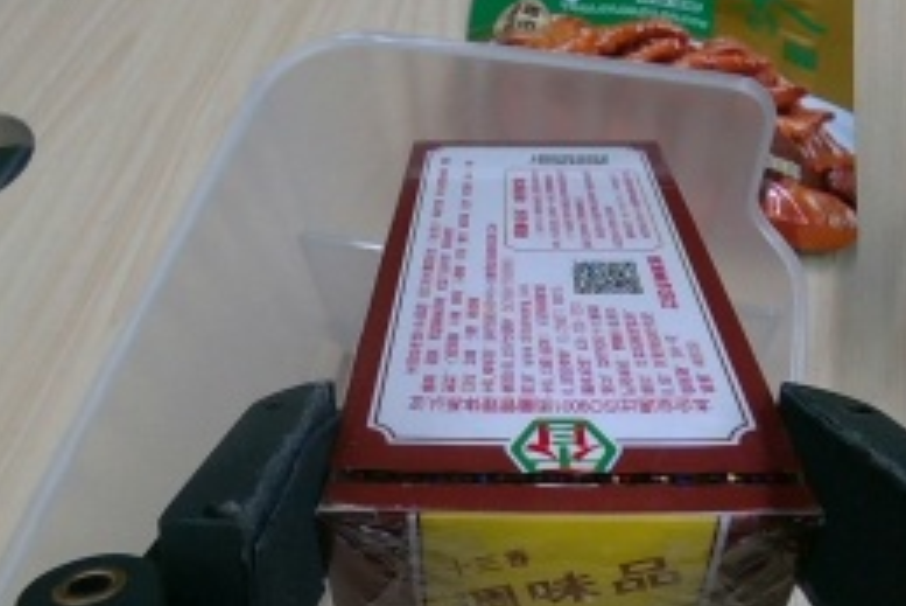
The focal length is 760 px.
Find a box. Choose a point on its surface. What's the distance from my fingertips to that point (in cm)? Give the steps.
Where the fingertips would meet: pixel (554, 439), depth ≈ 11.4 cm
Box: pixel (568, 492), depth ≈ 8.5 cm
Ahead = object depth − fingertip depth = 8.5 − 11.4 = -2.9 cm
Right of the fingertips ≈ -0.1 cm
Down from the fingertips ≈ 0.4 cm
Total distance = √(ahead² + right² + down²) = √((-2.9)² + (-0.1)² + 0.4²) = 2.9 cm
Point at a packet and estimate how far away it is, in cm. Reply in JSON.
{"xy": [760, 26], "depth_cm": 31.7}
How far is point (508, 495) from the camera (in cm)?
8.5
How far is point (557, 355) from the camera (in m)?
0.105
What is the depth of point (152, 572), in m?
0.067
